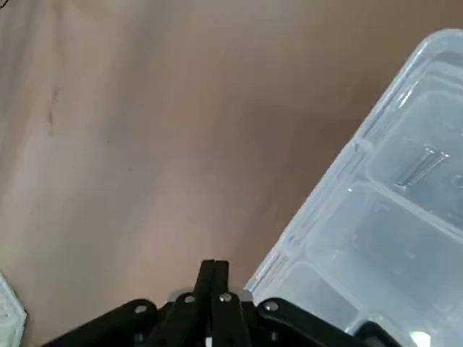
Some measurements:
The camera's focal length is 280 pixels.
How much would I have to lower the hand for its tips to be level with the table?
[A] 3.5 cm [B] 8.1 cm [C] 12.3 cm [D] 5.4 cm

[C]

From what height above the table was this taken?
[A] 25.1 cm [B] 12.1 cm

[A]

